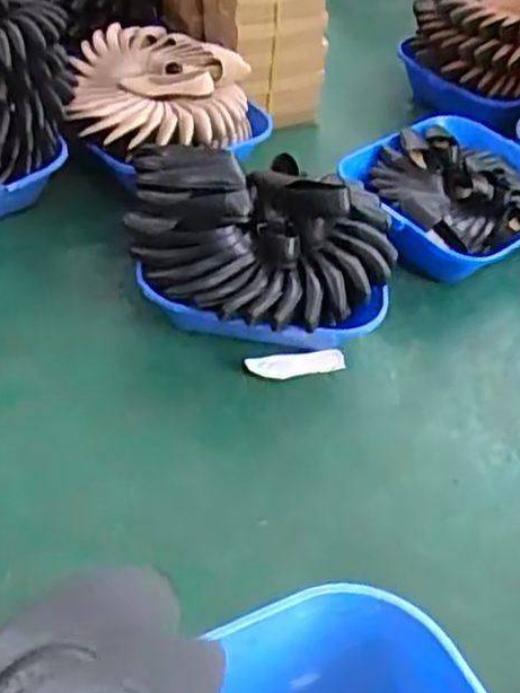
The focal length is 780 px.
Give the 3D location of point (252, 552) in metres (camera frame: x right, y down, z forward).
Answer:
(-0.015, 0.398, 1.521)

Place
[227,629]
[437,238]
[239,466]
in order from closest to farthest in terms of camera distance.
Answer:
[227,629], [239,466], [437,238]

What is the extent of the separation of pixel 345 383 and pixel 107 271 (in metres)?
0.67

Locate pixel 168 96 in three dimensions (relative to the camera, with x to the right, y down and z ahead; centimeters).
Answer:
(-25.2, -68.9, 215.4)

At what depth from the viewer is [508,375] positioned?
1827 mm

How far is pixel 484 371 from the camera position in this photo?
181.9cm

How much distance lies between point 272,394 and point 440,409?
1.236 feet

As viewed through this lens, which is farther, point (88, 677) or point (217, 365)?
point (217, 365)

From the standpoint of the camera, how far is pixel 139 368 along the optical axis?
180.8cm

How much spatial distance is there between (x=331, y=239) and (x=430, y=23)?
100.0cm

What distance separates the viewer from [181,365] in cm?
181.2

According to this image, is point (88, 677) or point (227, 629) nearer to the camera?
point (88, 677)

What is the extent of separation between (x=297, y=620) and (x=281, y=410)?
3.142 feet

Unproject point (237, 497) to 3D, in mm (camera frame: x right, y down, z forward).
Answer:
(-47, 314, 1638)

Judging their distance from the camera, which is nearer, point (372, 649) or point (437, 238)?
point (372, 649)

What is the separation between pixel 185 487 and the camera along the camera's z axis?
5.528ft

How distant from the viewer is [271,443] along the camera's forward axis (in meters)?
1.73

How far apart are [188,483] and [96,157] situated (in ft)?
3.17

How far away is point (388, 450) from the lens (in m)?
1.65

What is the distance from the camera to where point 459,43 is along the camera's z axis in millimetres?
2255

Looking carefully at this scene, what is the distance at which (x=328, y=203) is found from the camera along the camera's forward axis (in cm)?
169.6

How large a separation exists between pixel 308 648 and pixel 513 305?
1.34m

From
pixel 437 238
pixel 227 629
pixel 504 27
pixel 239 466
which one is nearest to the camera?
pixel 227 629
